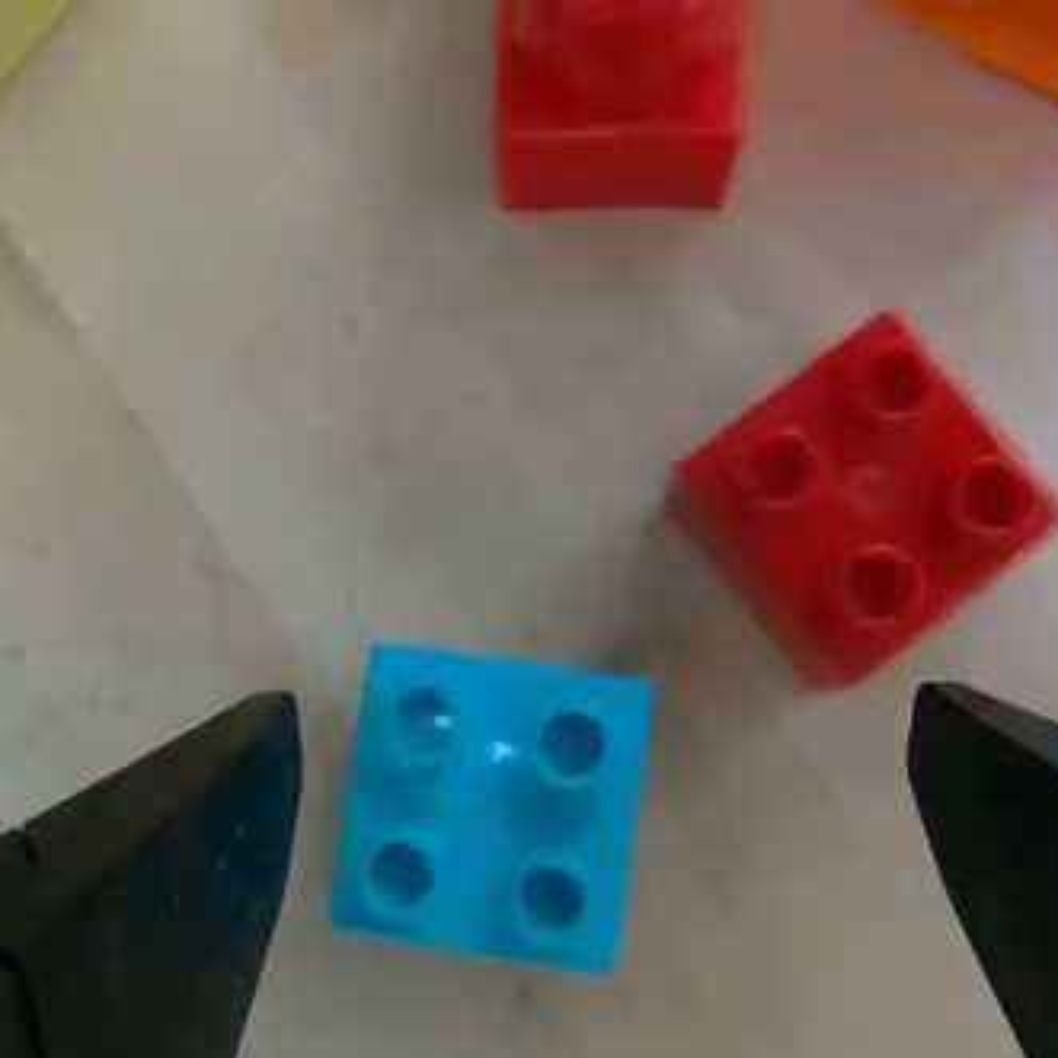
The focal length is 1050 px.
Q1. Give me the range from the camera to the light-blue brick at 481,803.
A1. I'd say 11.0 cm.

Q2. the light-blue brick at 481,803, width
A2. About 3.1 cm.

